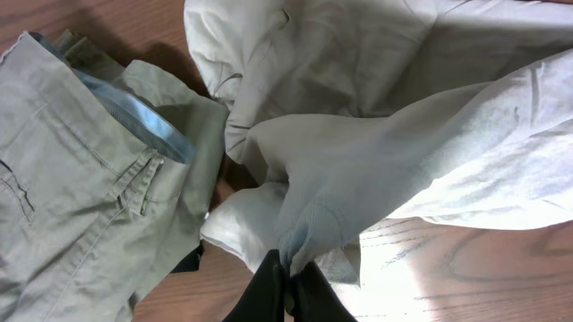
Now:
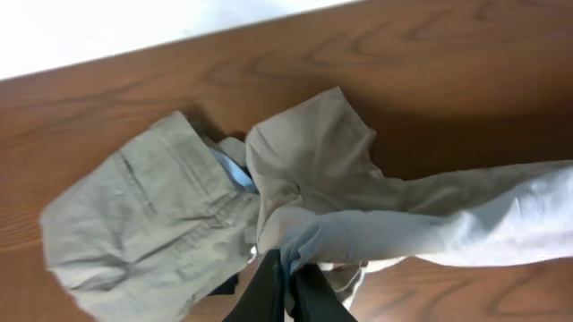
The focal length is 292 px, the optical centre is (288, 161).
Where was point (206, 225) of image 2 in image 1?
[106, 220]
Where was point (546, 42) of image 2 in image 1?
out of view
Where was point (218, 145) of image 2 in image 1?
[121, 75]
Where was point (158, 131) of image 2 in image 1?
[5, 74]
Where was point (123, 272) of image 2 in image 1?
[13, 299]
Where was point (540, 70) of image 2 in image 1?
out of view
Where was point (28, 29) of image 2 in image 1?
out of view
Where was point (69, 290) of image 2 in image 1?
out of view
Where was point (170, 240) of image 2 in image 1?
[62, 247]
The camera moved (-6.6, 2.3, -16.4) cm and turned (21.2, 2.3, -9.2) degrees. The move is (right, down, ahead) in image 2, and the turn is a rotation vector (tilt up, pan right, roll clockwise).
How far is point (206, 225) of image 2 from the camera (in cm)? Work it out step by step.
Same point in image 1: (106, 220)
Lens distortion: small
With the camera's turn undone = (106, 220) rotated by (-21.2, -2.3, 9.2) degrees = (44, 312)
Disparity in x = 44 - 206 = -162 px
Pixels from centre = 44 - 288 = -244 px
Depth = (focal length * move right - pixels from centre * move ahead) / disparity = (292 * (-6.6) - (-244) * (-16.4)) / (-162) = (-1927.2 - 4001.6) / (-162) = -5928.8 / (-162) = 36.6 cm
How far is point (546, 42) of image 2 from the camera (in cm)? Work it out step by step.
Same point in image 1: out of view, so can't triangulate
Depth ~ 51.6 cm
